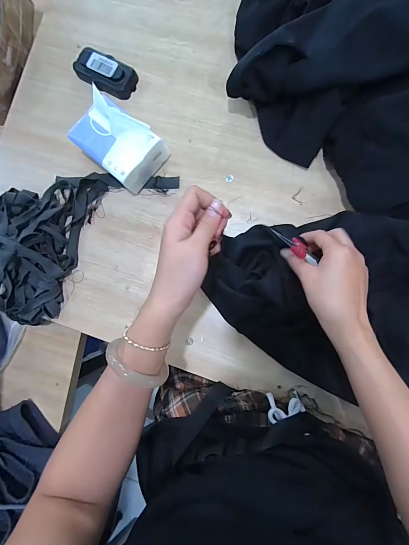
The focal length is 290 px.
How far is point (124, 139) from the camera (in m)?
0.384
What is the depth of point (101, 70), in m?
0.455
